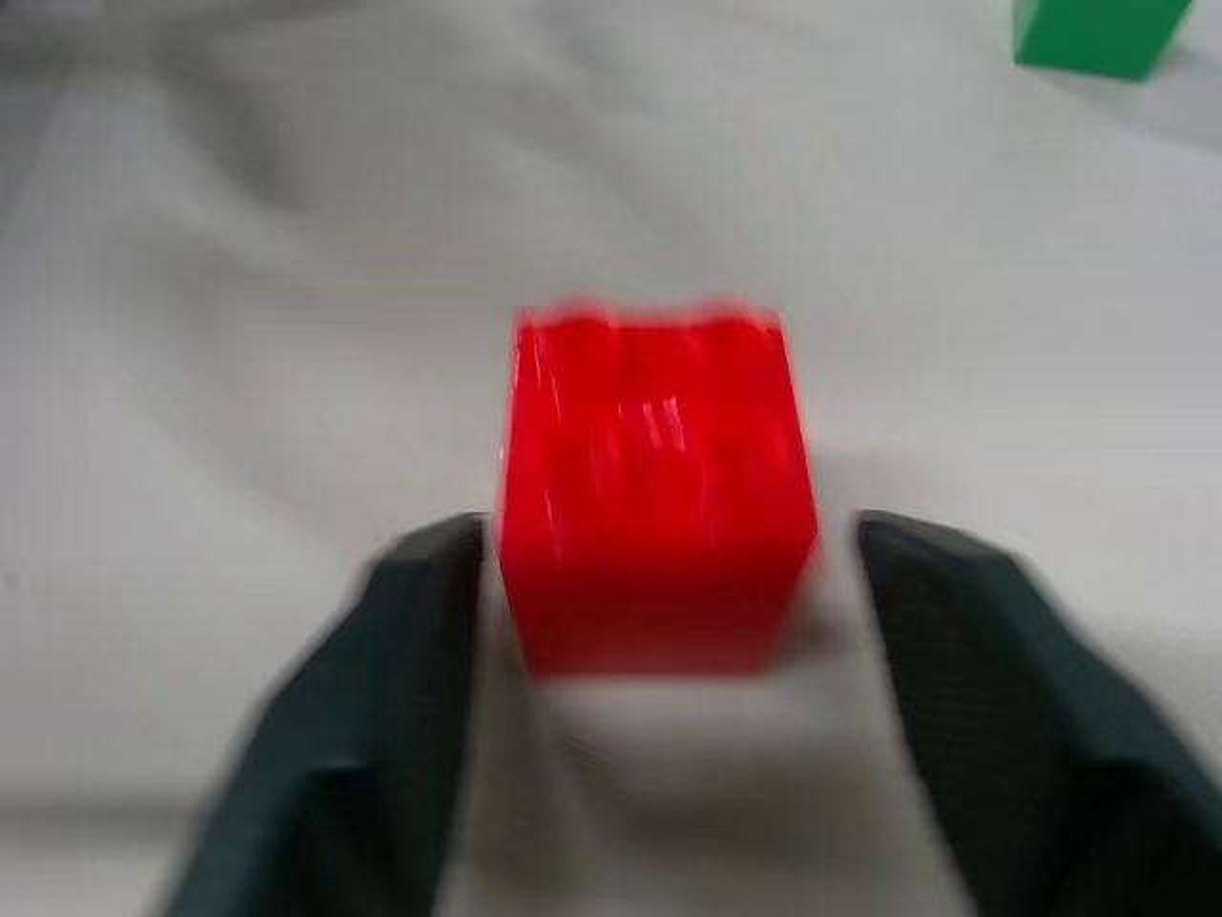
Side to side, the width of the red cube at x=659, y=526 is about 3.5 centimeters.
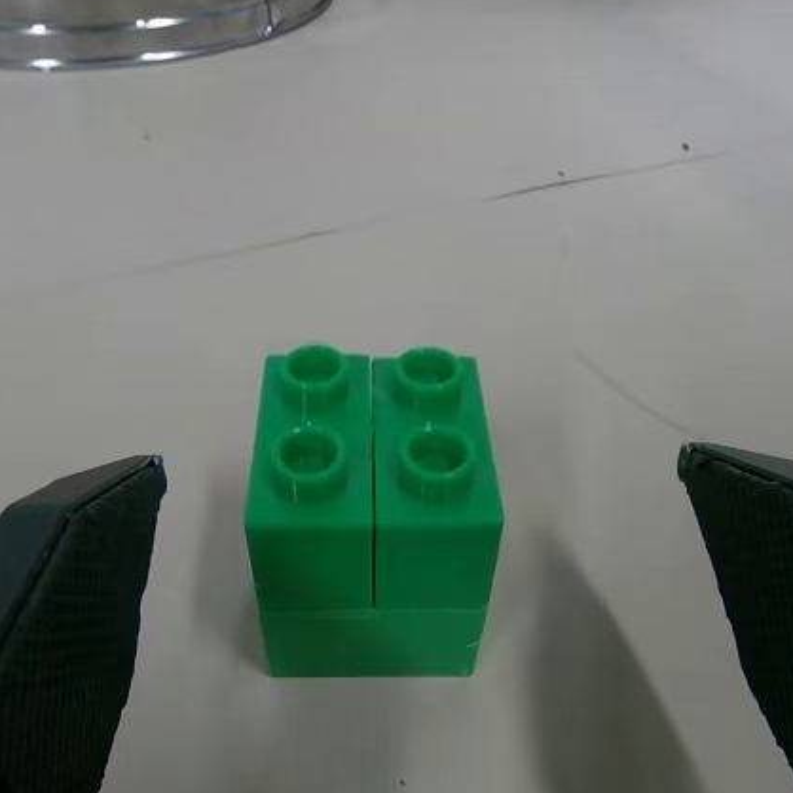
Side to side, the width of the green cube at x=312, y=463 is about 1.6 centimeters.
